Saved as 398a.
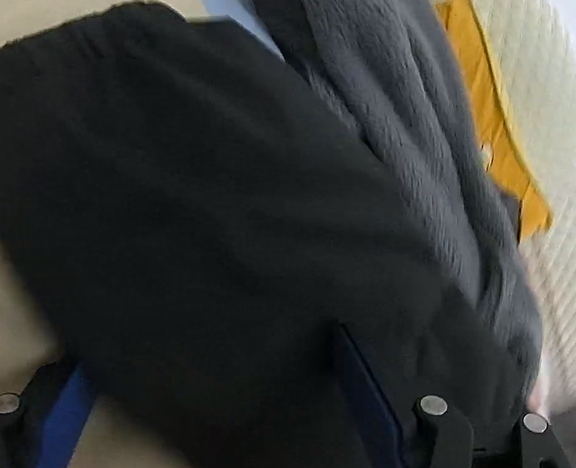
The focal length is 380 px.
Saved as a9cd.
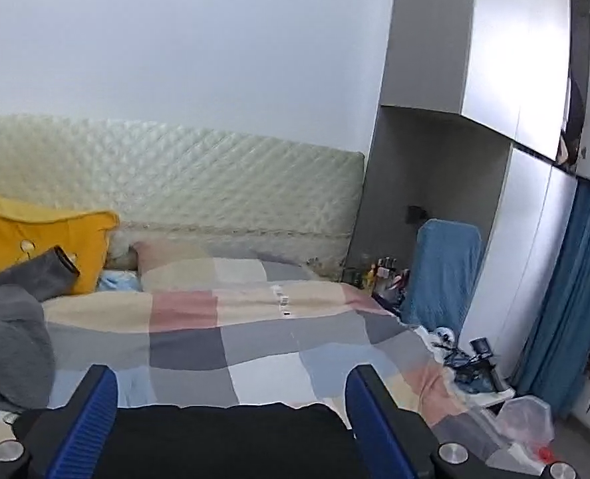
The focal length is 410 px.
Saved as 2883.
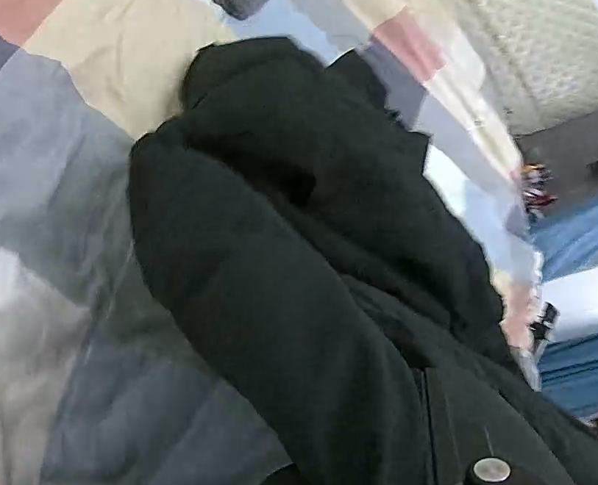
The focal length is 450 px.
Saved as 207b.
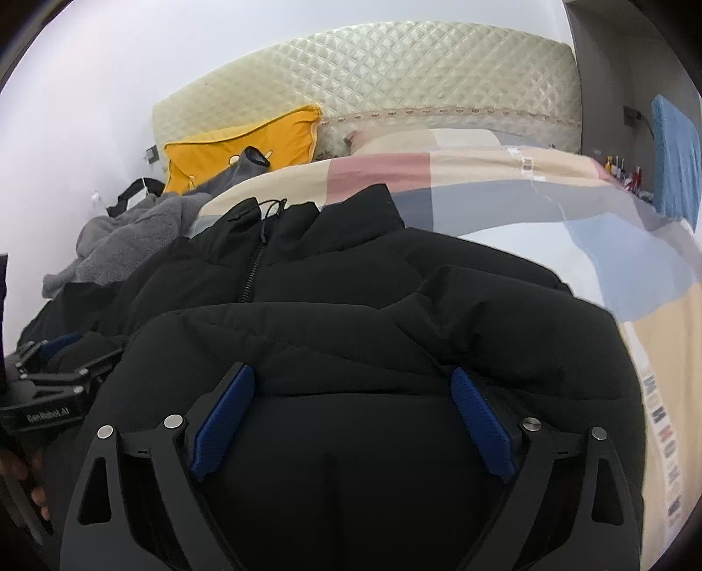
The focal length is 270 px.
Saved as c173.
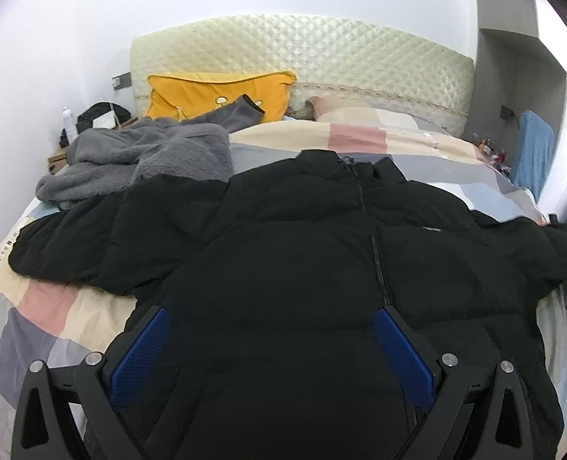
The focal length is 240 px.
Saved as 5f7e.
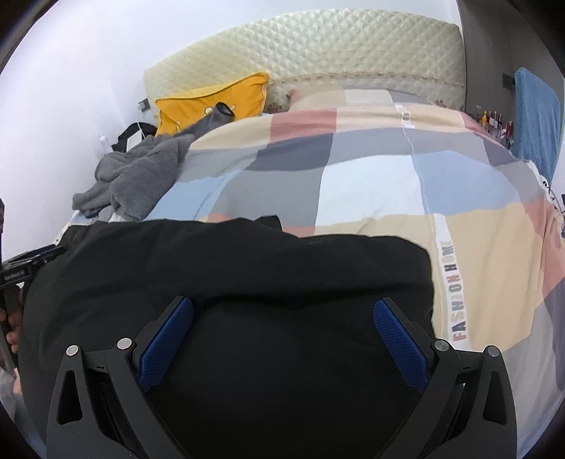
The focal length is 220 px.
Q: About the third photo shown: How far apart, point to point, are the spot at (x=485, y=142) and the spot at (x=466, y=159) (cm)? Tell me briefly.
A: Just about 20.0cm.
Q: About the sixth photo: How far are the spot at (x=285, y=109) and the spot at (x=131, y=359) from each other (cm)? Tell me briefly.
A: 106.5cm or so.
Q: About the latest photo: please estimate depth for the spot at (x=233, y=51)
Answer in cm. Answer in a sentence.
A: That's 73.6cm.
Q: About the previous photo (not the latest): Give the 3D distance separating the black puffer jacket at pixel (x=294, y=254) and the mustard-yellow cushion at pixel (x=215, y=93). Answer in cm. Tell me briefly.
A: Straight line: 84.2cm.
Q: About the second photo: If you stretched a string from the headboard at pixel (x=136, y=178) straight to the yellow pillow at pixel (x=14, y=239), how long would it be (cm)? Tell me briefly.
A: Around 46.0cm.
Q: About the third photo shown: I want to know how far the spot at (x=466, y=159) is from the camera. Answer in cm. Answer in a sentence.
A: It's roughly 96.8cm from the lens.
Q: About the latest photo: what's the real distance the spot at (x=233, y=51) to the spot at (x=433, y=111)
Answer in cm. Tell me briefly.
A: Around 89.3cm.
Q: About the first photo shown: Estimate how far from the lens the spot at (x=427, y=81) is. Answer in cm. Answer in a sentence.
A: It's 33.2cm away.
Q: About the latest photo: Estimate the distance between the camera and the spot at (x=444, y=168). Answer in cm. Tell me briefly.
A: Approximately 31.7cm.
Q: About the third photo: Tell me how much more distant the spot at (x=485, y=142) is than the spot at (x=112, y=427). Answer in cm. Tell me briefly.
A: 83.2cm more distance.
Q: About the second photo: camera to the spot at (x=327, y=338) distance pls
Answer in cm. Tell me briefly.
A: Approximately 107.4cm.
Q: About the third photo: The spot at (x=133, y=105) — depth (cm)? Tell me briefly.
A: Around 38.9cm.
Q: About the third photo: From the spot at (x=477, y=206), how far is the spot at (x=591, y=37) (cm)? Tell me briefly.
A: Roughly 83.3cm in a straight line.
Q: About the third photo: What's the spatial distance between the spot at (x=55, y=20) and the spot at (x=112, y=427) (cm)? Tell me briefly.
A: ~34.2cm
